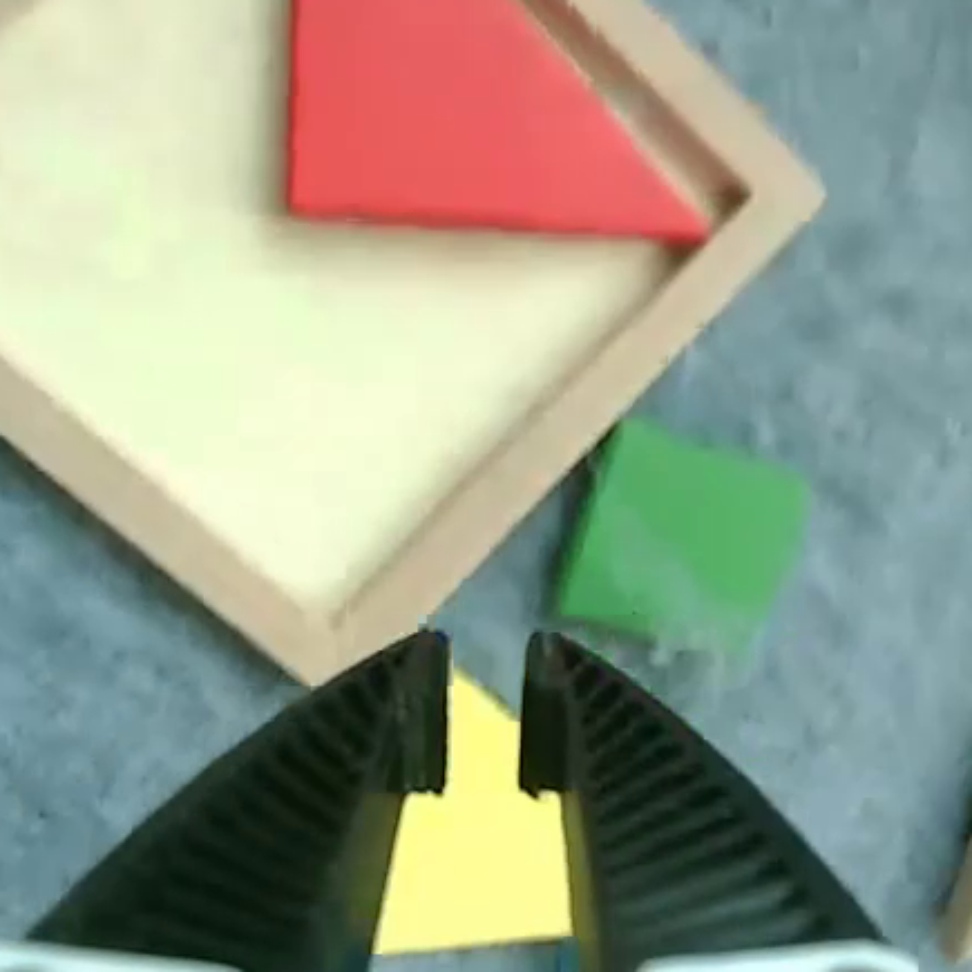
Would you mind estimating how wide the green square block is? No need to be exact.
About 4 cm.
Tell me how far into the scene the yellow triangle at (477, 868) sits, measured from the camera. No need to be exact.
About 17 cm.
